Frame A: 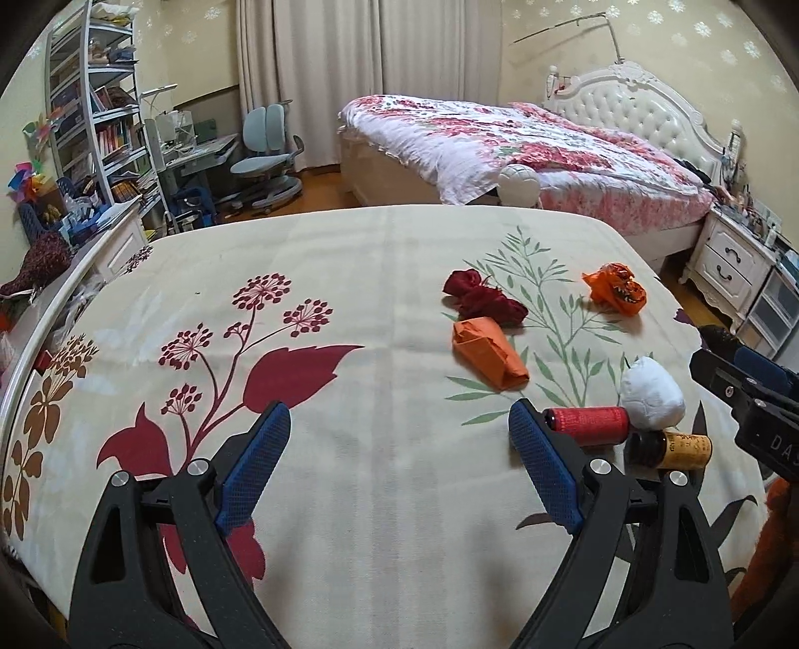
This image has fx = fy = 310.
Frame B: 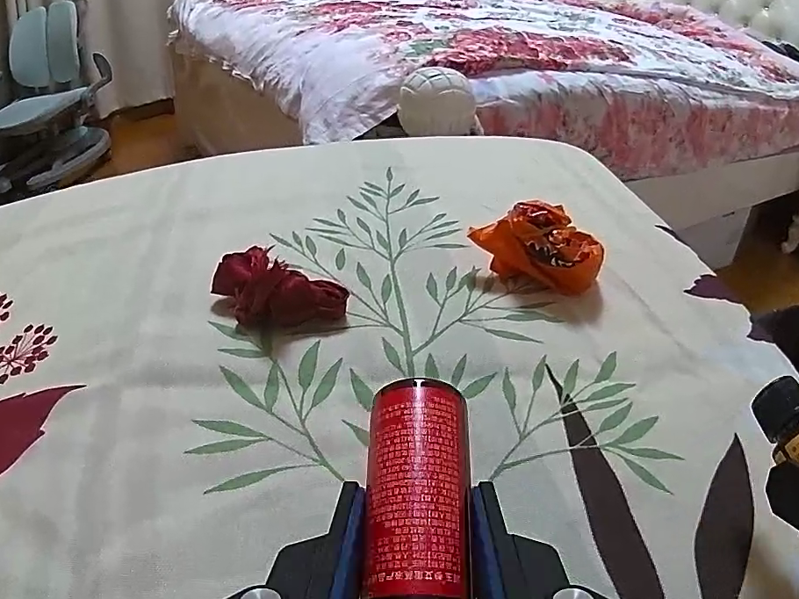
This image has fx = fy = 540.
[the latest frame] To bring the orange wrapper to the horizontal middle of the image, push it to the left.
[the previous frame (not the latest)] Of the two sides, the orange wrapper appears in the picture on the right.
